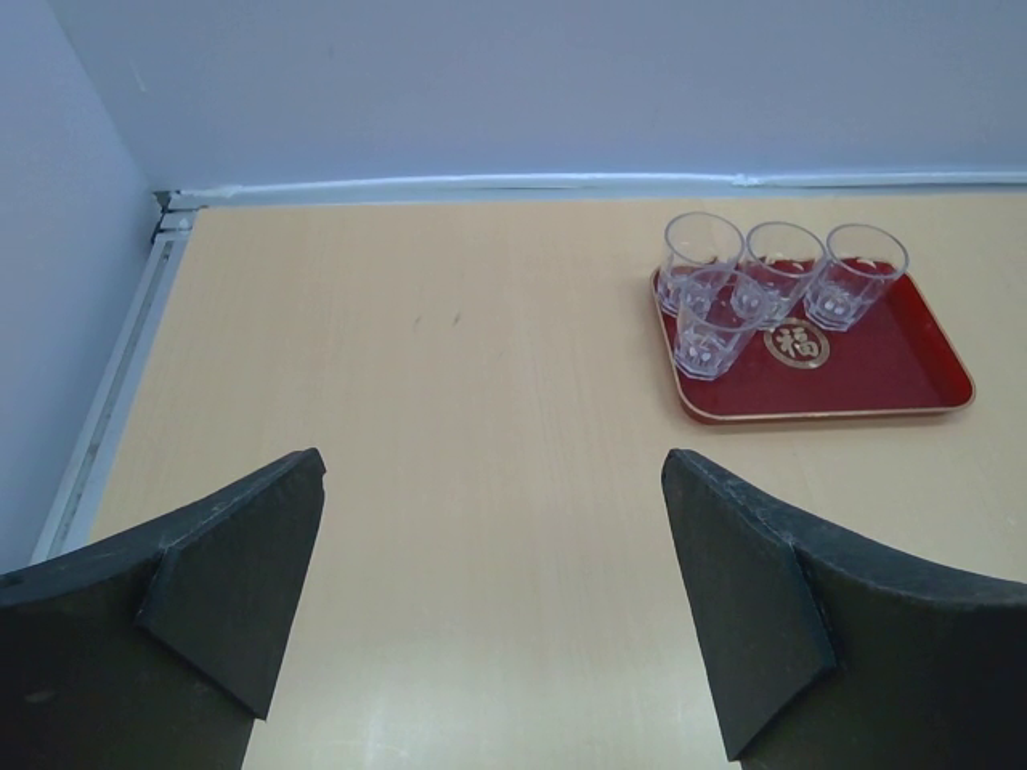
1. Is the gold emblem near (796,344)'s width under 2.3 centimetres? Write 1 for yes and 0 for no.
0
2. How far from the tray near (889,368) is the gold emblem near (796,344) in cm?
The tray near (889,368) lies at a distance from the gold emblem near (796,344) of about 8 centimetres.
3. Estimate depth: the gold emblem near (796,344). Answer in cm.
From the lens, the gold emblem near (796,344) is about 53 centimetres away.
